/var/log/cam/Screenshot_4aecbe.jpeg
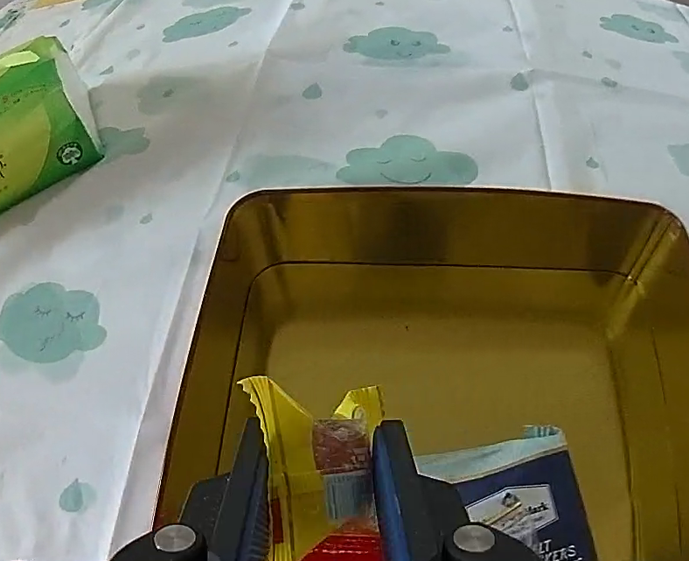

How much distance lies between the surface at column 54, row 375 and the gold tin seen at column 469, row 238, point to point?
It's about 0.189 m.
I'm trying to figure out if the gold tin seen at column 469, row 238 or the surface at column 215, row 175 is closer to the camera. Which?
The gold tin seen at column 469, row 238 is in front.
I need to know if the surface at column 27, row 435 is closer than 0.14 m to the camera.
no
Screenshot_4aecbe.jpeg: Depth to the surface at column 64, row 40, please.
It's 0.397 m away.
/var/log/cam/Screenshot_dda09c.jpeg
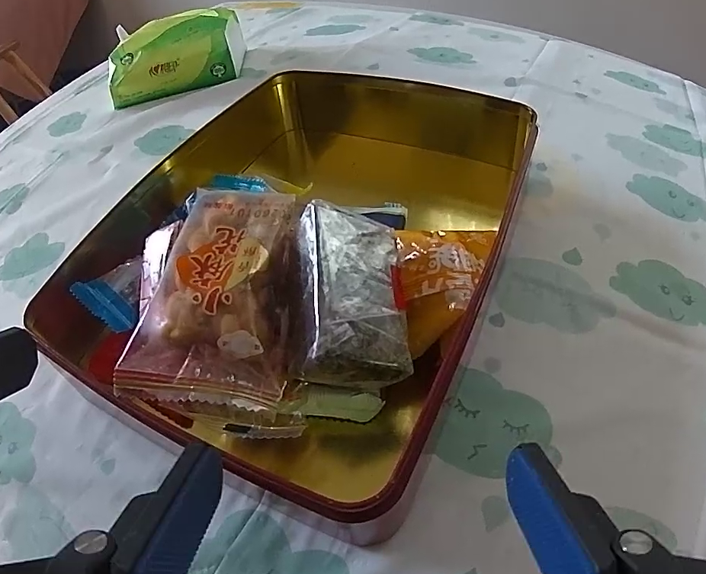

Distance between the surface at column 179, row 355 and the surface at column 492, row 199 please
~0.202 m
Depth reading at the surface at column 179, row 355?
The depth is 0.143 m.
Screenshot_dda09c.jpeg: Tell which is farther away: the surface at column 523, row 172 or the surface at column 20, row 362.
That's the surface at column 523, row 172.
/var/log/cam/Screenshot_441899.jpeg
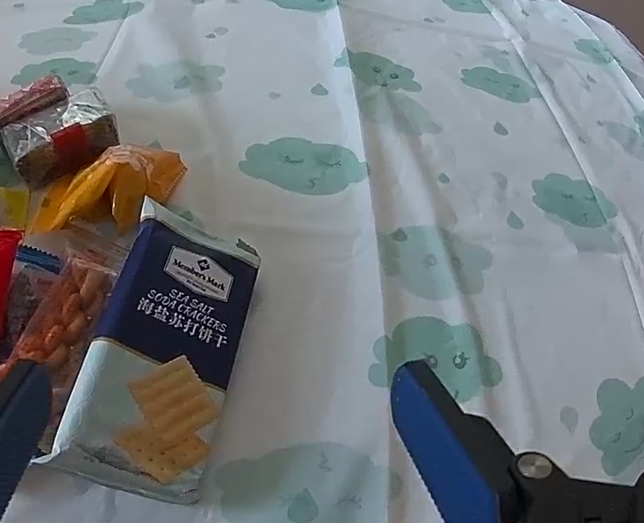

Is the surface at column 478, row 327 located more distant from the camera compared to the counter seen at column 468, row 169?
no
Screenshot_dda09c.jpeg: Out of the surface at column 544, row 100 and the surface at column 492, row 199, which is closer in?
The surface at column 492, row 199 is the nearer one.
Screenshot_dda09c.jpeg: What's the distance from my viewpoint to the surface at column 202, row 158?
Looks like 0.259 m.
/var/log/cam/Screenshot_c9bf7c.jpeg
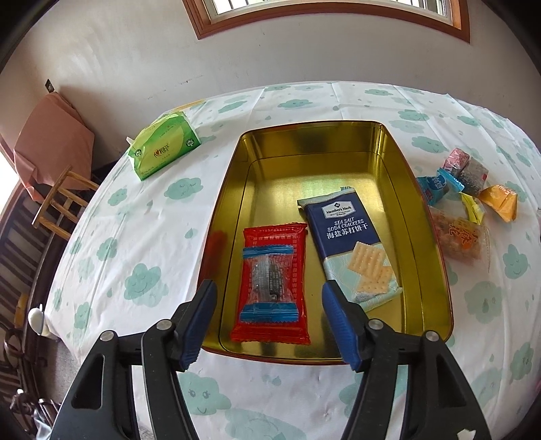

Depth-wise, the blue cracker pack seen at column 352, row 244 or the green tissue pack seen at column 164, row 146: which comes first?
The blue cracker pack, it seems.
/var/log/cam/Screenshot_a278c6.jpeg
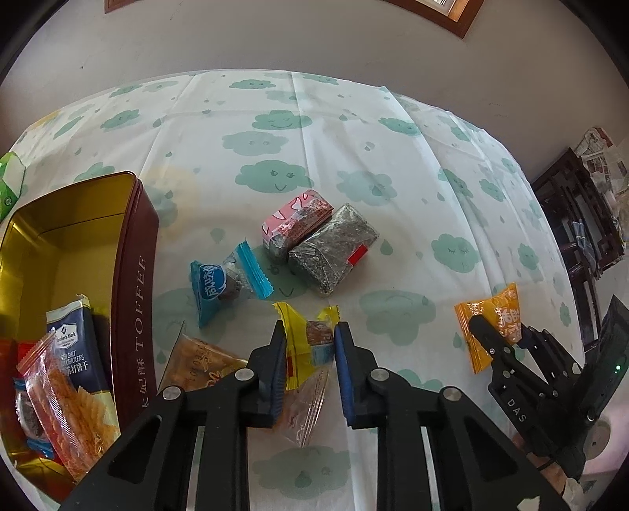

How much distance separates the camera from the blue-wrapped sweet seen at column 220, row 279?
Roughly 0.132 m from the viewpoint.
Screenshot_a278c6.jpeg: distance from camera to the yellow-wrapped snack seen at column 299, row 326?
Roughly 0.108 m from the viewpoint.
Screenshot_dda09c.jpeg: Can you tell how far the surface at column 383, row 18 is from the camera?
Estimated at 0.519 m.
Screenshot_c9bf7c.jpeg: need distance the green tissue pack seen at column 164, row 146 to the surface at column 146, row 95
I'd say 1.323 m.
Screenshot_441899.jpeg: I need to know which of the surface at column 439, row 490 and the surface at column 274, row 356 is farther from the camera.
The surface at column 274, row 356 is the more distant one.
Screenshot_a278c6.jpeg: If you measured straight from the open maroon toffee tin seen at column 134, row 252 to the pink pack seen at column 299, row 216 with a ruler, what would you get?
Looks like 0.109 m.
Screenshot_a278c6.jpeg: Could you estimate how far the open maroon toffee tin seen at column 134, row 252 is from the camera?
Close to 0.118 m.
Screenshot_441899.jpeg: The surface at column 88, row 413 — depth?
0.148 m, roughly.
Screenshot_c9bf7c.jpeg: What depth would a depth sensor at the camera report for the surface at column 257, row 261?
About 0.156 m from the camera.
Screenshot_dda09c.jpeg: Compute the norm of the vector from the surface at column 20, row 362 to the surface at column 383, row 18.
My estimate is 0.559 m.
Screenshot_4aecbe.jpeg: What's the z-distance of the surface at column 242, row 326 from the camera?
That's 0.210 m.
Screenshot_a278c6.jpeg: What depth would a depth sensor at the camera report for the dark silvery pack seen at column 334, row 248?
I'd say 0.156 m.
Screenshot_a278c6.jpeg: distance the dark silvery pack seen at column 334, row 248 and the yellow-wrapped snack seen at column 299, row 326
Estimated: 0.065 m.
